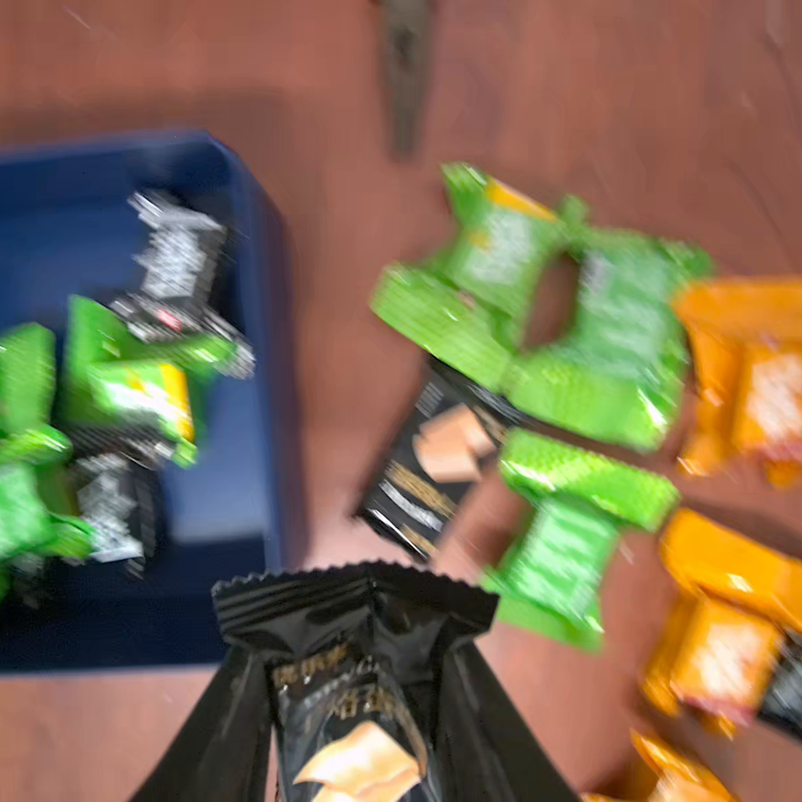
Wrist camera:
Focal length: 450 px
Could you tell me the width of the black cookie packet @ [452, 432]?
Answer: 4.0 centimeters
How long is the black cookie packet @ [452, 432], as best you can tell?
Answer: 7.7 centimeters
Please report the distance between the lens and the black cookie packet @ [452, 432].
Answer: 20.2 centimeters
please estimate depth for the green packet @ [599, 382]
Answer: 19.8 centimeters
